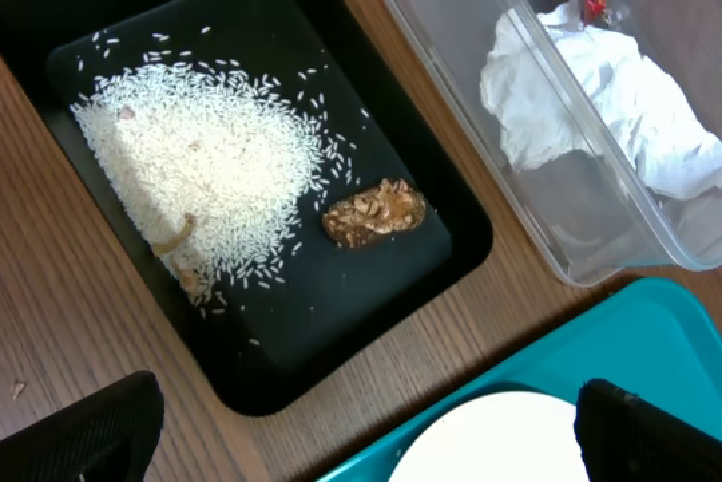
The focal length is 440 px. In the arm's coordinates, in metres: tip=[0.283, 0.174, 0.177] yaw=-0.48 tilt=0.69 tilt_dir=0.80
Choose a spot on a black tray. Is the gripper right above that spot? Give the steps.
Black tray: at (23, 39)
Spot straight below the gripper: (302, 354)
Gap right in the picture ≈ -0.172 m
Gap up in the picture ≈ 0.180 m
Picture right, in the arm's axes = (cos(yaw), sin(yaw)) = (cos(-0.48), sin(-0.48)) = (0.887, -0.462)
Picture up, in the arm's axes = (-sin(yaw), cos(yaw)) = (0.462, 0.887)
Move = gap right × picture right + gap up × picture up = -0.172 × (0.887, -0.462) + 0.180 × (0.462, 0.887) = (-0.069, 0.239) m
New position = tip + move = (0.283, 0.174) + (-0.069, 0.239) = (0.214, 0.413) m
Length of the move = √((-0.069)² + 0.239²) = 0.249 m
Lined up (within 0.02 m)? 0.249 ≥ 0.02, so no
